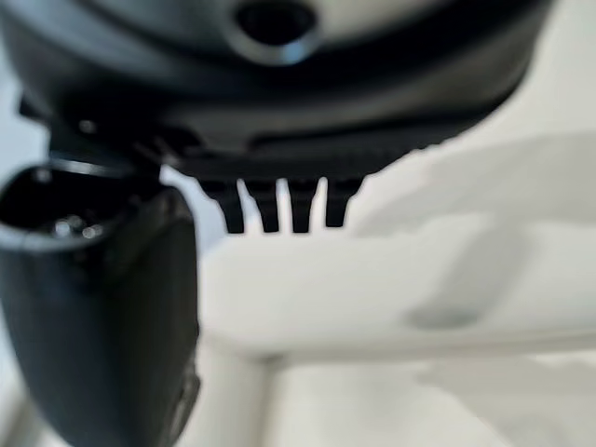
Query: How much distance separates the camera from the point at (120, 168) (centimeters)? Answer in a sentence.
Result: Its depth is about 6.2 cm.
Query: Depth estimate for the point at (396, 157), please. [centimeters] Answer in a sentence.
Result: The camera is 7.1 cm from the point at (396, 157).
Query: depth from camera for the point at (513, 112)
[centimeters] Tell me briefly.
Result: Roughly 21.4 cm from the viewpoint.
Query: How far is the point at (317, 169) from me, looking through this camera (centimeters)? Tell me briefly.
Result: Looks like 7.5 cm.
